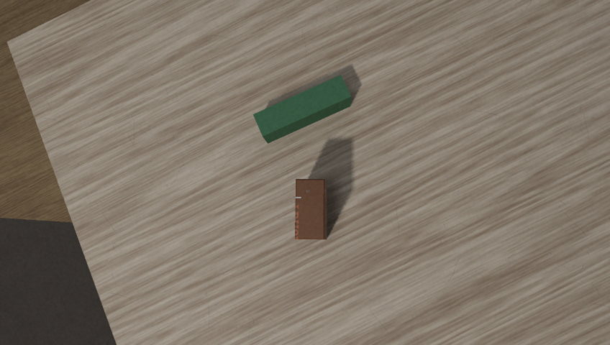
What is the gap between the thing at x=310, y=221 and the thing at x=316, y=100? 0.04 meters
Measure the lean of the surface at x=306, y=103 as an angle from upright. 90°
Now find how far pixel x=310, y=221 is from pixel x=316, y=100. 0.09 meters
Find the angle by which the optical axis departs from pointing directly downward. 11°
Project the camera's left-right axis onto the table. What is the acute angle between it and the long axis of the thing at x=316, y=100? 24°
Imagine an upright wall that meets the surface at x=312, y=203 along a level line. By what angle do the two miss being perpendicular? 0°
